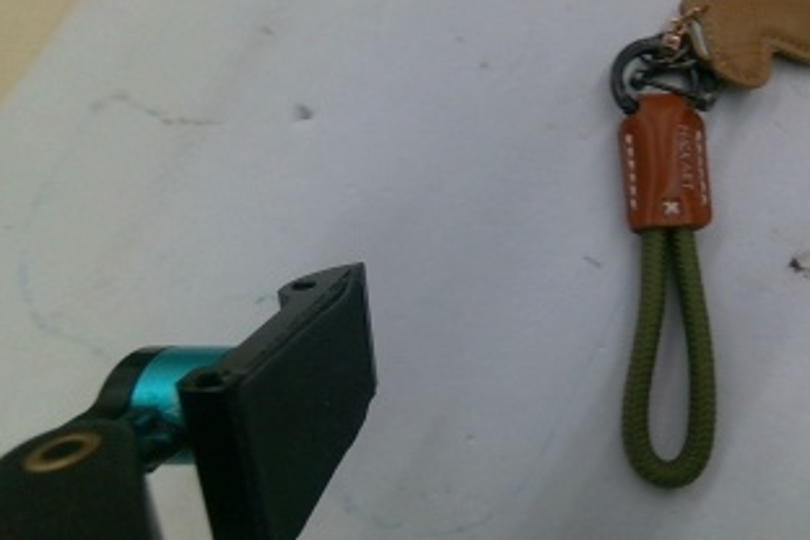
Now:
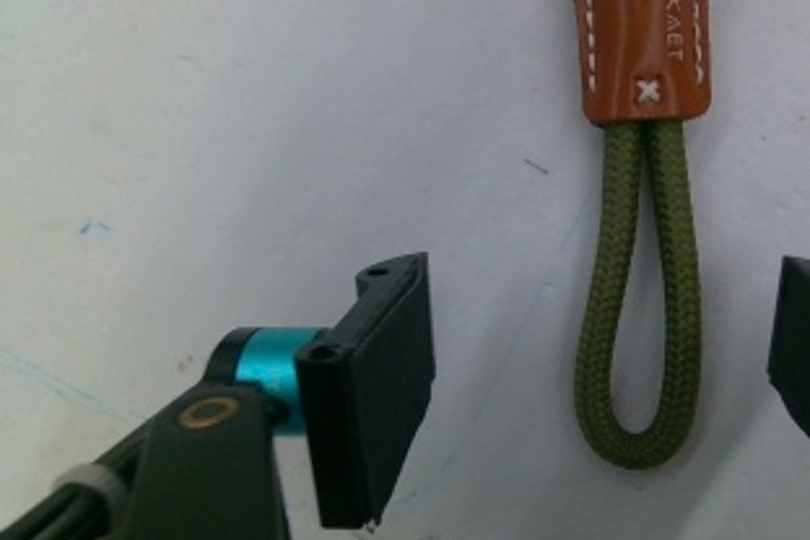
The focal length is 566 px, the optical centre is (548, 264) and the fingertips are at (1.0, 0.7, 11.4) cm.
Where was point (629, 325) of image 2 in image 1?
[661, 376]
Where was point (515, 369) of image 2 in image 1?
[574, 410]
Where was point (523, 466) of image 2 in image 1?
[579, 490]
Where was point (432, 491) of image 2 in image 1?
[504, 514]
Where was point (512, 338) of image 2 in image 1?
[573, 387]
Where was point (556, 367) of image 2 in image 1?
[607, 407]
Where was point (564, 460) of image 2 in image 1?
[612, 484]
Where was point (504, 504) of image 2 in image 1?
[564, 525]
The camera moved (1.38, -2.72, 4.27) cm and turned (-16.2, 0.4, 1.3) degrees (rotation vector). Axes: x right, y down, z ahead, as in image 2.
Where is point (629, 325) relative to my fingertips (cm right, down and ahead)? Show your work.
Match in image 1: (661, 376)
Lens distortion: small
Without the rotation = (661, 376) rotated by (16.2, -0.4, -1.3) degrees = (656, 212)
Parallax in y = 212 - 325 = -113 px
Pixels from centre = 212 - 264 = -52 px
Depth = (focal length · move down - pixels from centre · move ahead) / parallax = (566 · (-2.72) - (-52) · 4.27) / (-113) = (-1539.52 - (-222.04)) / (-113) = -1317.48 / (-113) = 11.7 cm
Right of the camera = (x - centre x) · depth / focal length = (629 - 548) · 11.7 / 566 = 1.7 cm
Down from the camera = (y - centre y) · depth / focal length = (325 - 264) · 11.7 / 566 = 1.3 cm
From the fingertips = (right, down, depth) - fingertips = (1.7, 1.3, 11.7) - (1.0, 0.7, 11.4) = (0.7, 0.6, 0.3) cm
Would the fingertips close on that exact spot? yes
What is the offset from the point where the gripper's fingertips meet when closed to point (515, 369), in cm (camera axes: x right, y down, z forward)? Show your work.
Match in image 1: (574, 410)
Lens distortion: small
Without the rotation = (574, 410) rotated by (16.2, -0.4, -1.3) degrees = (571, 246)
Parallax in y = 246 - 369 = -123 px
Pixels from centre = 246 - 264 = -18 px
Depth = (focal length · move down - pixels from centre · move ahead) / parallax = (566 · (-2.72) - (-18) · 4.27) / (-123) = (-1539.52 - (-76.86)) / (-123) = -1462.66 / (-123) = 11.9 cm
Right of the camera = (x - centre x) · depth / focal length = (515 - 548) · 11.9 / 566 = -0.7 cm
Down from the camera = (y - centre y) · depth / focal length = (369 - 264) · 11.9 / 566 = 2.2 cm
From the fingertips = (right, down, depth) - fingertips = (-0.7, 2.2, 11.9) - (1.0, 0.7, 11.4) = (-1.7, 1.5, 0.5) cm
Would the fingertips close on that exact spot? maybe
